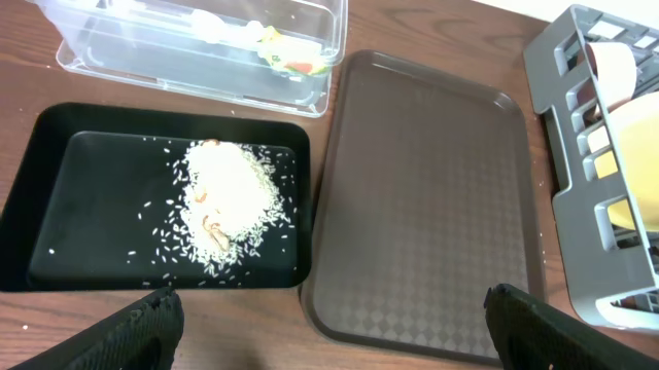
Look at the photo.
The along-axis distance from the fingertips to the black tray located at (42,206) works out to 20.9 centimeters.
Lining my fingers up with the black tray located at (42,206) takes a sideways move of 28.2 centimeters to the left.
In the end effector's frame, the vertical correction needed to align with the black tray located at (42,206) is 8.7 centimeters down.
